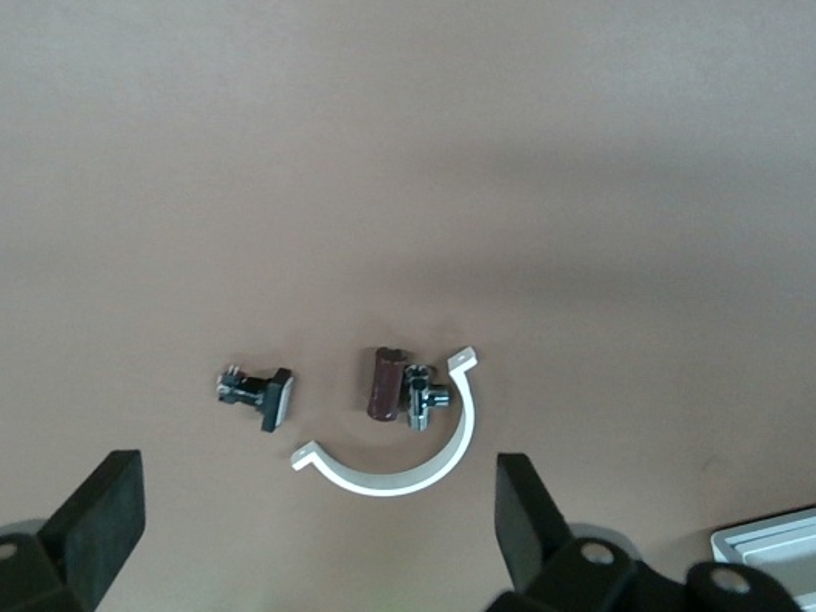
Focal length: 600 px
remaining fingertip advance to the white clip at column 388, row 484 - 15.3 inches
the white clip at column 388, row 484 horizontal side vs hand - right
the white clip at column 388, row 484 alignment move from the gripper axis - 1.6 inches to the right, 7.3 inches down
